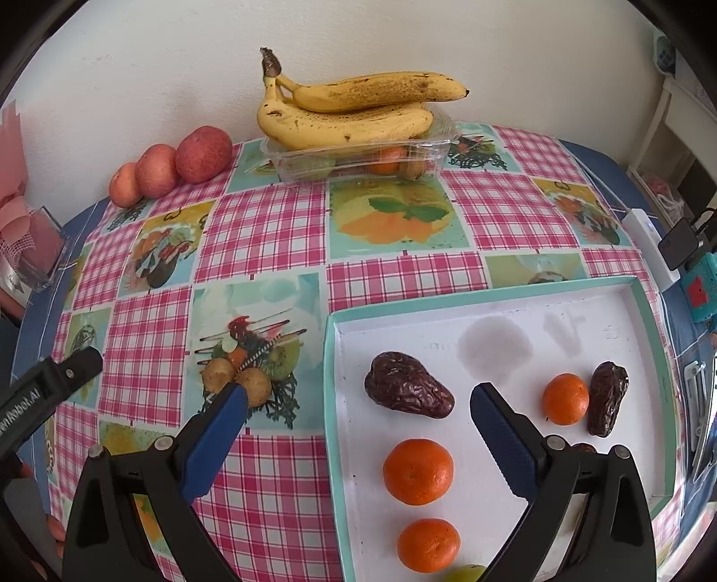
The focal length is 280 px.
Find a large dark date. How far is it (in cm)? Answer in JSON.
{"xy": [399, 383], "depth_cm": 14.4}
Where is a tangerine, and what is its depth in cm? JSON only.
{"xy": [419, 467], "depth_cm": 12.0}
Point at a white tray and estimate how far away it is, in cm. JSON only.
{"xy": [541, 332], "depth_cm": 17.7}
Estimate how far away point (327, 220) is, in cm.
23.2
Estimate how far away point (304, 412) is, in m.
0.170
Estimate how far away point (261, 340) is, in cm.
19.4
